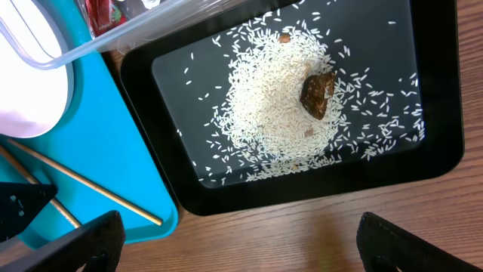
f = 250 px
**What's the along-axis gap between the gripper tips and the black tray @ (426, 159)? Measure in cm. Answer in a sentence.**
The black tray @ (426, 159) lies ahead of the gripper tips, along the gripper axis, by 13.2 cm.

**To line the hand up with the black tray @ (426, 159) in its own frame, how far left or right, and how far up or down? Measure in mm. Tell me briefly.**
Shift 180 mm right and 48 mm down.

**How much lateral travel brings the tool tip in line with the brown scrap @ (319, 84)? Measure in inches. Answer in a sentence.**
The lateral offset of the brown scrap @ (319, 84) from the gripper fingertips is 2.8 in right.

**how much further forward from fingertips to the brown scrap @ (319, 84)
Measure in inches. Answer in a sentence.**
Along the gripper's pointing direction, the brown scrap @ (319, 84) lies ahead of the fingertips by 5.7 in.

